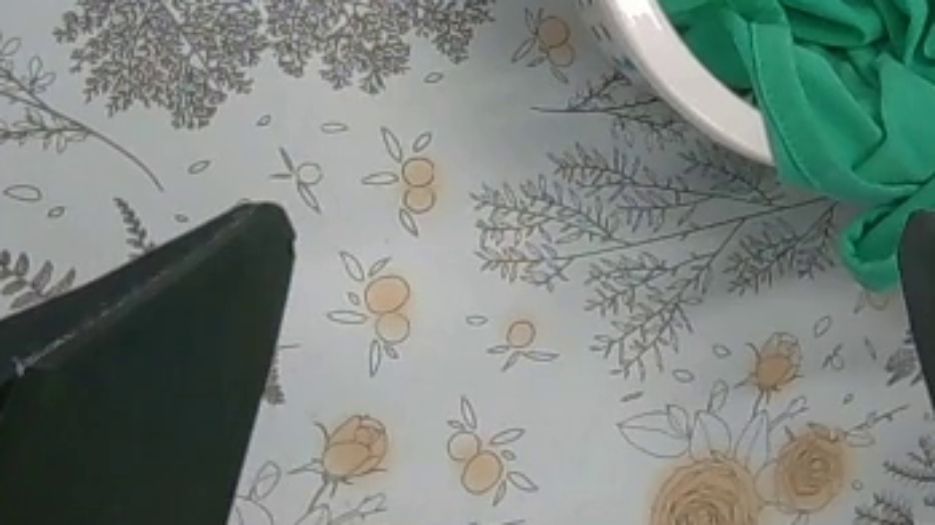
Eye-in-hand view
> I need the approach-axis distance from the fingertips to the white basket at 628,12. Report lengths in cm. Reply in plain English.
Along where the gripper points, the separation between its tips and the white basket at 628,12 is 9.2cm.
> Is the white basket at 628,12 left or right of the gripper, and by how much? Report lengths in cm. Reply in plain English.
The sideways correction needed to align the end effector with the white basket at 628,12 is 0.7cm right.
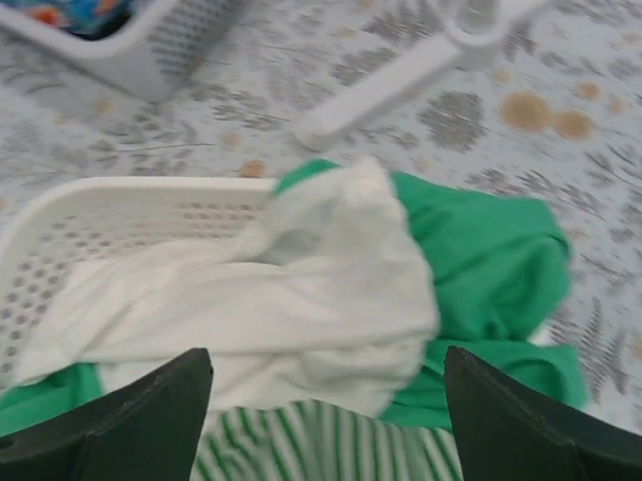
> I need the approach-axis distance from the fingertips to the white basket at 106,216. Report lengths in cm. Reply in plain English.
Along where the gripper points, the separation between its tips and the white basket at 106,216 is 18.0cm.
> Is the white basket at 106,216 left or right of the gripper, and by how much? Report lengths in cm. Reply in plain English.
The sideways correction needed to align the end effector with the white basket at 106,216 is 15.9cm left.
